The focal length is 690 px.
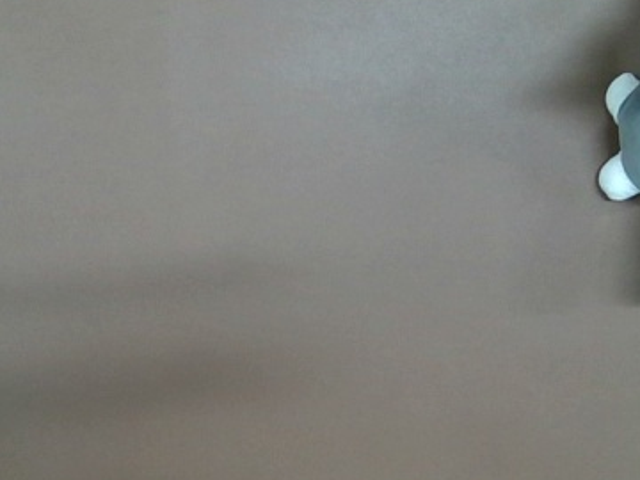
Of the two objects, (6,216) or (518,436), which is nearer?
(6,216)

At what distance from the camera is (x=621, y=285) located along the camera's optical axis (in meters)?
0.68

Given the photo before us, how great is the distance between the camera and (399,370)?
0.68m

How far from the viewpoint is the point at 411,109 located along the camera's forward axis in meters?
0.65

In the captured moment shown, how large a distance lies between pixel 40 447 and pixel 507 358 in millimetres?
482

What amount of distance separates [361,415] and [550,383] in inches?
7.44

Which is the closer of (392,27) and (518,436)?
(392,27)

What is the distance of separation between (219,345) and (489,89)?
0.35 metres

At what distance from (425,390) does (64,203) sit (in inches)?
15.59

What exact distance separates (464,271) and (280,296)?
0.587ft

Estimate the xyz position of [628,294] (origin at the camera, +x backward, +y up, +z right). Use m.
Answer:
(-0.678, -0.053, 0.296)

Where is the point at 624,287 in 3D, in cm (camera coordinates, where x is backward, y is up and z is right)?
(-67.7, -4.6, 29.2)

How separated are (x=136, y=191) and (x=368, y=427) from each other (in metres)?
0.33

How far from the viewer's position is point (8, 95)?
0.63m

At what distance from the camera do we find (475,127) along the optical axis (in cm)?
65.2

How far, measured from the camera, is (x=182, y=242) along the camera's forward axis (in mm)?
655

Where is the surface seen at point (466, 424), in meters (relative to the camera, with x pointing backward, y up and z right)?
(-0.691, -0.186, 0.147)

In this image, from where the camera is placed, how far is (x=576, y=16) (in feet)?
2.11

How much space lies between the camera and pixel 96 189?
0.65 meters

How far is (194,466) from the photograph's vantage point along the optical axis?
2.251ft
